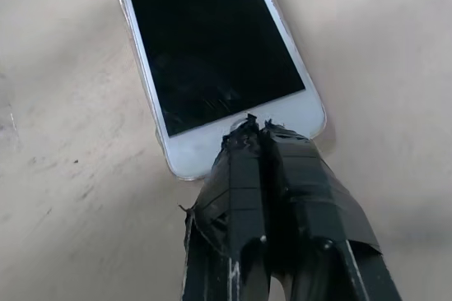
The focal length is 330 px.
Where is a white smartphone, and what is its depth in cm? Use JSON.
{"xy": [218, 58], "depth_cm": 12.4}
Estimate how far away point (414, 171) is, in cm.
11.1
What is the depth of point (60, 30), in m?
0.151
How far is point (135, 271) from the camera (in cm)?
10.9
